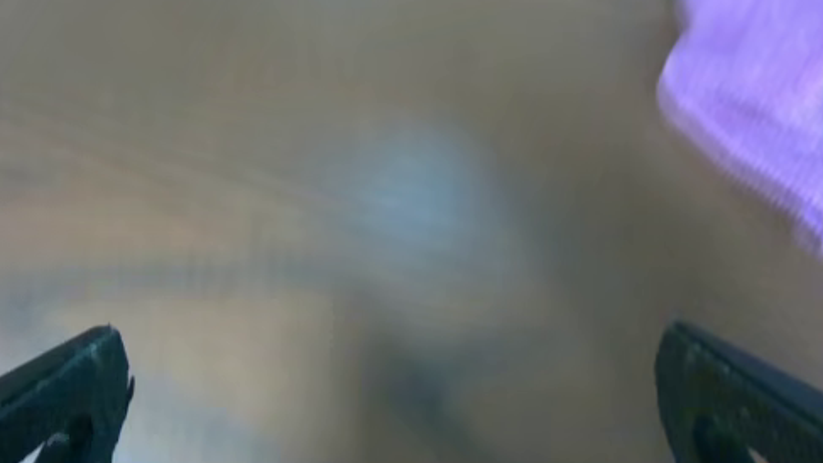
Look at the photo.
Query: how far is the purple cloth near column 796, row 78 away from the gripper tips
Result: About 0.250 metres.
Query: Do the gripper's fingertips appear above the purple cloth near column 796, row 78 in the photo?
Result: No.
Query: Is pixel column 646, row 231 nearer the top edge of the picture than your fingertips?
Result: Yes.
